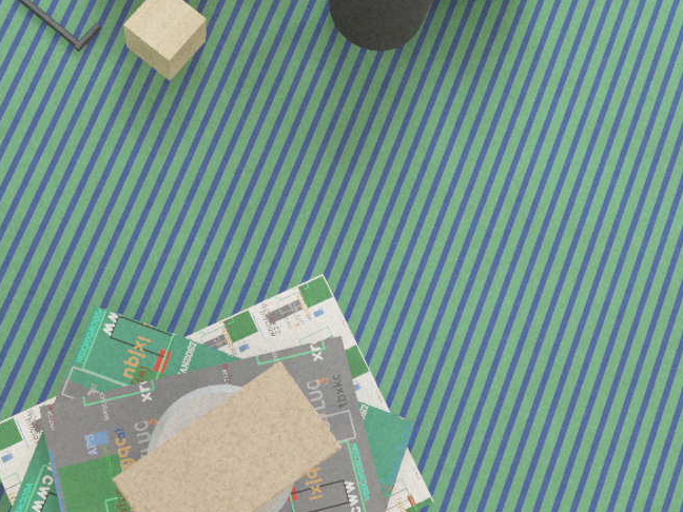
[request] Compute the norm of the vector from the spot at pixel (x=568, y=352) to the block located at (x=166, y=32). Answer in a sentence.
[reply] The distance separating the spot at pixel (x=568, y=352) and the block located at (x=166, y=32) is roughly 32.8 cm.
[request] Compute the norm of the vector from the spot at pixel (x=333, y=75) to the box located at (x=227, y=465). Answer in a sentence.
[reply] The distance separating the spot at pixel (x=333, y=75) and the box located at (x=227, y=465) is roughly 37.5 cm.
[request] Compute the norm of the vector from the hex key located at (x=57, y=26) to the spot at pixel (x=360, y=464). Answer in a sentence.
[reply] The distance separating the hex key located at (x=57, y=26) and the spot at pixel (x=360, y=464) is roughly 34.2 cm.
